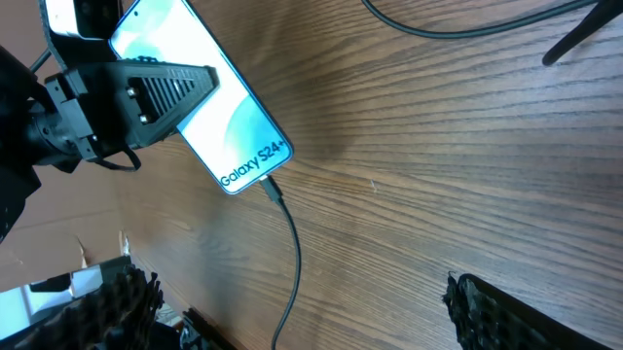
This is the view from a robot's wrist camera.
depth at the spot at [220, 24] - 41.9 cm
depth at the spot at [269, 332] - 47.7 cm
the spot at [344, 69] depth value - 29.6 cm
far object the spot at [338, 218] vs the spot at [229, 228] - the spot at [229, 228]
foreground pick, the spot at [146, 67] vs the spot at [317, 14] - the spot at [146, 67]
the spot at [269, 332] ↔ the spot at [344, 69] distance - 39.7 cm
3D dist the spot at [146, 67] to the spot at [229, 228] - 32.0 cm
